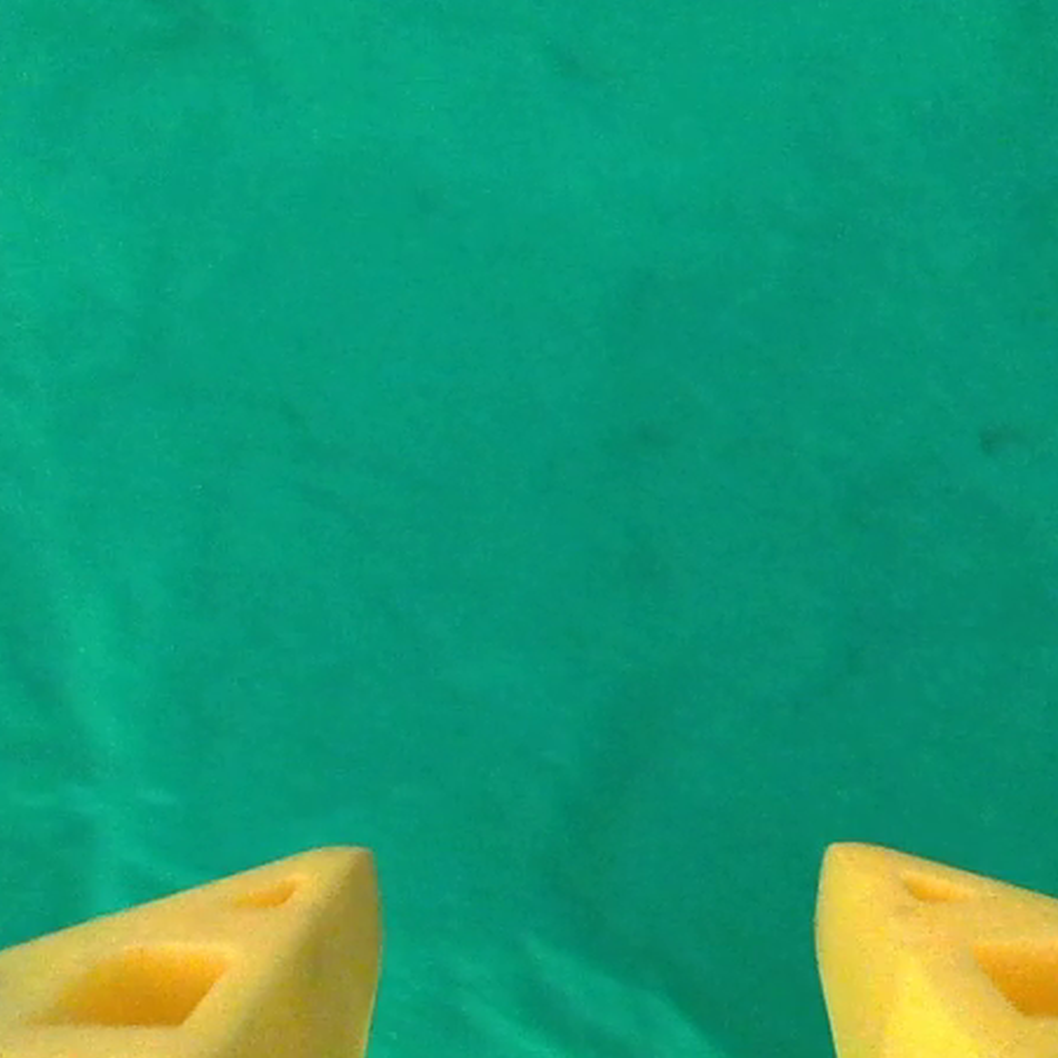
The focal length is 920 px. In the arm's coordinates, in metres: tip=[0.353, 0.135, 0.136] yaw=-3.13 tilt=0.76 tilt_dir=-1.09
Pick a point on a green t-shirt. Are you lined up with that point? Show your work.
Green t-shirt: pixel (585, 411)
Going straight down, the gripper lands at: (805, 810)
Offset right in the picture ≈ -0.049 m
Offset up in the picture ≈ 0.096 m
Picture right, in the arm's axes = (cos(yaw), sin(yaw)) = (cos(-3.13), sin(-3.13)) = (-1.000, -0.012)
Picture up, in the arm's axes = (-sin(yaw), cos(yaw)) = (0.012, -1.000)
Move = offset right × picture right + offset up × picture up = -0.049 × (-1.000, -0.012) + 0.096 × (0.012, -1.000) = (0.050, -0.095) m
Goal = tip + move = (0.353, 0.135) + (0.050, -0.095) = (0.403, 0.040) m
Distance to move = √(0.050² + (-0.095)²) = 0.107 m
Lined up (within 0.02 m)? 0.107 ≥ 0.02, so no
